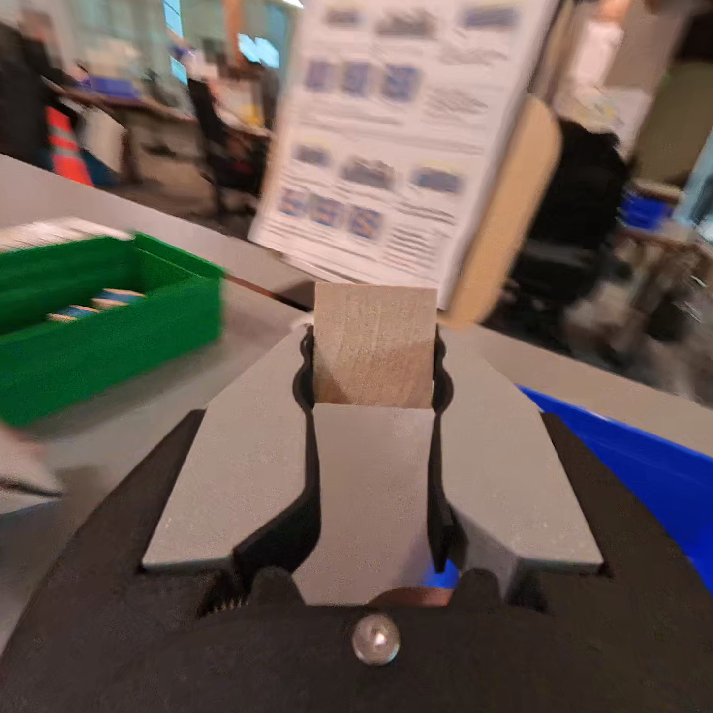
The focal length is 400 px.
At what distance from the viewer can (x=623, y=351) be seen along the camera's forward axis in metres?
2.298

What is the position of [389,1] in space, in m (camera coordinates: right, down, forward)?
(0.037, -0.376, 0.429)

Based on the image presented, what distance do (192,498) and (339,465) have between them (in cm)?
34.0

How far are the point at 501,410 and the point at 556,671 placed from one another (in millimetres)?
54

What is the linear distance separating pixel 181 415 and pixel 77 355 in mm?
115

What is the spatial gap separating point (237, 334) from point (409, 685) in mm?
580

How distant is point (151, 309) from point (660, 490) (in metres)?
0.546

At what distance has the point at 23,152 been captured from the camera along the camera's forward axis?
6.328 ft

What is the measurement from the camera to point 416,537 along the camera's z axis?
1.125 ft

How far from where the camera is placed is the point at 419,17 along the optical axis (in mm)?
413

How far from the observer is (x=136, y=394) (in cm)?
46.0

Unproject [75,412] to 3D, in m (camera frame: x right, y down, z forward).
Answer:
(-0.293, 0.059, 0.429)

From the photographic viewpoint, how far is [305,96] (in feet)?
1.630

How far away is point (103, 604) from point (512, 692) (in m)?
0.056

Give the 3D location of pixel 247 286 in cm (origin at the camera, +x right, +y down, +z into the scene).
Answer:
(-19.6, -12.7, 73.8)

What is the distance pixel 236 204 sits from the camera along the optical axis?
3.956m

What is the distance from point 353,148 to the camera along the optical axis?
47.0cm

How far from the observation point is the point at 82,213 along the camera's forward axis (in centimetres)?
96.8
